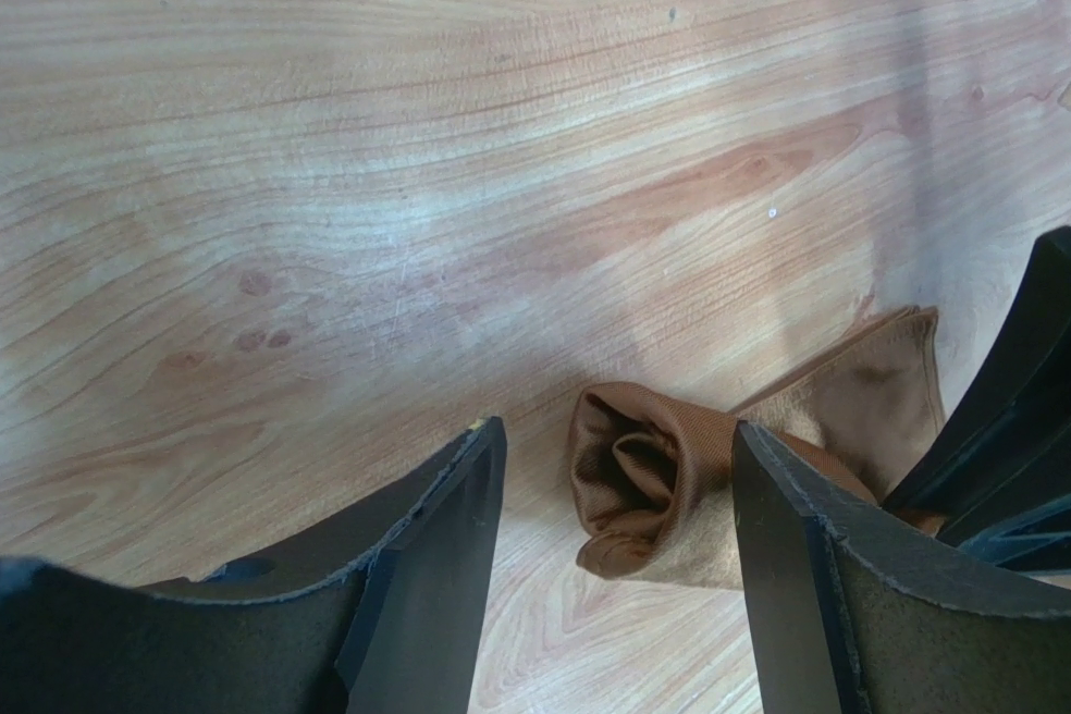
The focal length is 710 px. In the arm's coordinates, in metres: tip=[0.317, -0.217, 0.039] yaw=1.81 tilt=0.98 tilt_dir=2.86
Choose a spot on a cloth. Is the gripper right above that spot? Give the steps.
Cloth: at (851, 410)
Where the gripper would land: (543, 419)
Error right in the image ≈ 0.126 m
Error up in the image ≈ -0.009 m
Image right, in the arm's axes = (cos(yaw), sin(yaw)) = (cos(1.81), sin(1.81)) = (-0.237, 0.972)
Image up, in the arm's axes = (-sin(yaw), cos(yaw)) = (-0.972, -0.237)
Move = error right · image right + error up · image up = 0.126 · (-0.237, 0.972) + (-0.009) · (-0.972, -0.237) = (-0.021, 0.125) m
Target = tip + move = (0.317, -0.217) + (-0.021, 0.125) = (0.296, -0.092) m
Distance to move = √((-0.021)² + 0.125²) = 0.127 m
Lined up (within 0.02 m)? 0.127 ≥ 0.02, so no
